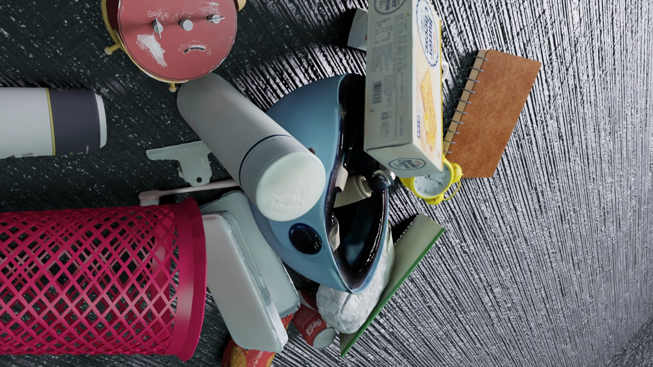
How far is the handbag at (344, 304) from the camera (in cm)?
72.7
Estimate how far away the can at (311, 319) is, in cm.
76.6
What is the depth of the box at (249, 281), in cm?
63.7
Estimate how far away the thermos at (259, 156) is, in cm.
46.3
